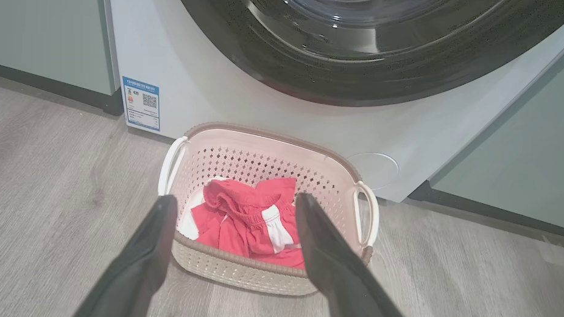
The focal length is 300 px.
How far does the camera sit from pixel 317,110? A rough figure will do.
The depth is 53 cm.
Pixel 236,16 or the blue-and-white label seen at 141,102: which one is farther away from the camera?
The more distant is the blue-and-white label seen at 141,102.
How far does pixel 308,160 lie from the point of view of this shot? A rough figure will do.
Pixel 308,160 sits about 55 cm away.
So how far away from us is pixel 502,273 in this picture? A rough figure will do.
Its depth is about 69 cm.
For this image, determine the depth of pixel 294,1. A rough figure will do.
43 cm, roughly.
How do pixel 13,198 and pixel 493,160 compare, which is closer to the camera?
Pixel 13,198 is closest.
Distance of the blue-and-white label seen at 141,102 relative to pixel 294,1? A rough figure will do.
roughly 33 cm
